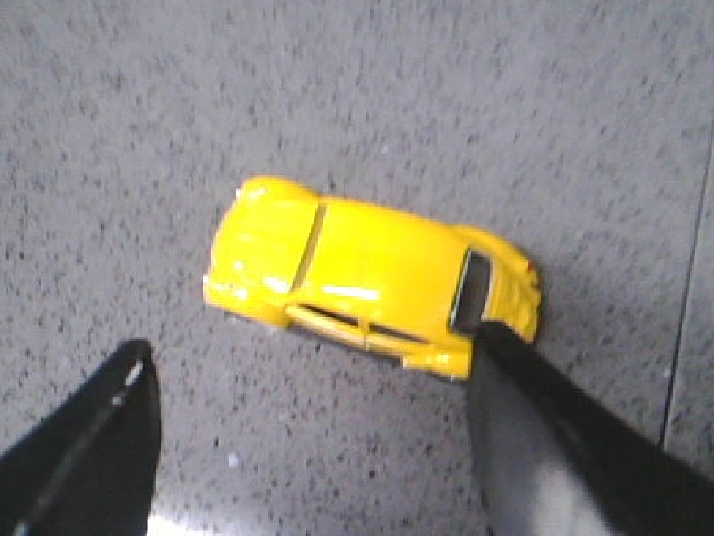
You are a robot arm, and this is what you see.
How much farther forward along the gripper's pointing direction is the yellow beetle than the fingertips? The approach-axis offset between the TCP and the yellow beetle is 9.9cm.
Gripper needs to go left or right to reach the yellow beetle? In this image, the yellow beetle sits on the gripper's right.
